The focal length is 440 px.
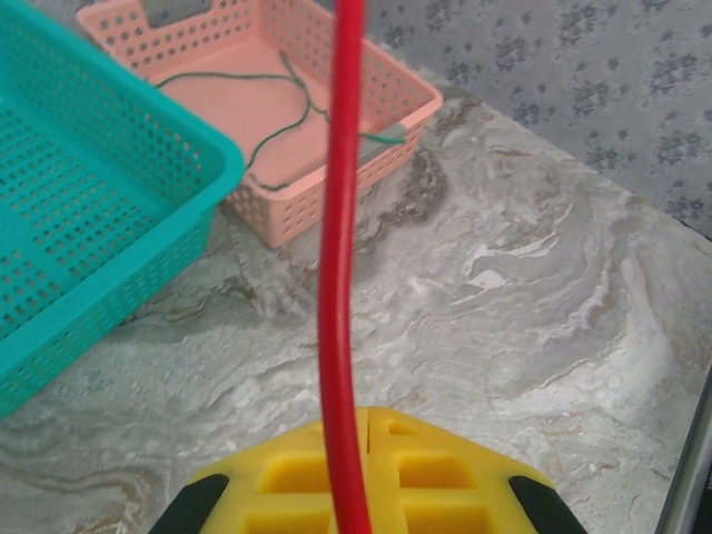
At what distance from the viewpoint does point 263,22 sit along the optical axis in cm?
52.9

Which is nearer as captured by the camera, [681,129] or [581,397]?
[581,397]

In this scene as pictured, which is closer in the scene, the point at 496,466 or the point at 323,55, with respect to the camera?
the point at 496,466

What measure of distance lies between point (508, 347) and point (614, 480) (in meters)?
0.122

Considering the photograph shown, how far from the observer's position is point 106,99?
0.352m

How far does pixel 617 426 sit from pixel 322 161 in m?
0.359

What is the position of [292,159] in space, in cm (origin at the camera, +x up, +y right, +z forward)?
(11.1, -7.1, 44.7)

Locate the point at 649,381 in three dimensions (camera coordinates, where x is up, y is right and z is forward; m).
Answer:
(-0.098, 0.249, 0.373)

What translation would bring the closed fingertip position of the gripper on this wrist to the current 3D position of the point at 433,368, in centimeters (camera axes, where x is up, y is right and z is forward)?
(-4.7, 5.7, 25.9)

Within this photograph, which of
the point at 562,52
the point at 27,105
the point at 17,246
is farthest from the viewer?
the point at 562,52

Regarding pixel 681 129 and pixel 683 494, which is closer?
pixel 683 494

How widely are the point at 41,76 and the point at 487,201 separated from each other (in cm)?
43.7

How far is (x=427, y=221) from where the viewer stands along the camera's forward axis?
1.418ft

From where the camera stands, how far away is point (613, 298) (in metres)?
0.415

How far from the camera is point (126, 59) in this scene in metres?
0.449

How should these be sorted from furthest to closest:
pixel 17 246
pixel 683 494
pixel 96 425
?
pixel 17 246
pixel 683 494
pixel 96 425

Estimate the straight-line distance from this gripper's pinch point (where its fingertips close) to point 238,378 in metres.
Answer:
0.256

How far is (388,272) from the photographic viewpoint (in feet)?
1.296

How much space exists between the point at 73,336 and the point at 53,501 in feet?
0.336

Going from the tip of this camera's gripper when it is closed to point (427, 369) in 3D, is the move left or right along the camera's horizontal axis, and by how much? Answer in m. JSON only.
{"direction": "right", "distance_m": 0.052}

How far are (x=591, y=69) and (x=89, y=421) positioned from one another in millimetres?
611

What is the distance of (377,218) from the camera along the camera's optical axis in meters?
0.426

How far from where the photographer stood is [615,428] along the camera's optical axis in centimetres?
34.6

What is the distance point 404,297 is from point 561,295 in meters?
0.152

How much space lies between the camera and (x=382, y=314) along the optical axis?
14.64 inches

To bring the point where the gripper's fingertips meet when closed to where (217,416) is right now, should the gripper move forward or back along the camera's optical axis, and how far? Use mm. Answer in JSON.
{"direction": "forward", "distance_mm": 217}

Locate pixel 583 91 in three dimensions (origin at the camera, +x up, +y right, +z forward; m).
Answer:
(0.217, 0.274, 0.534)
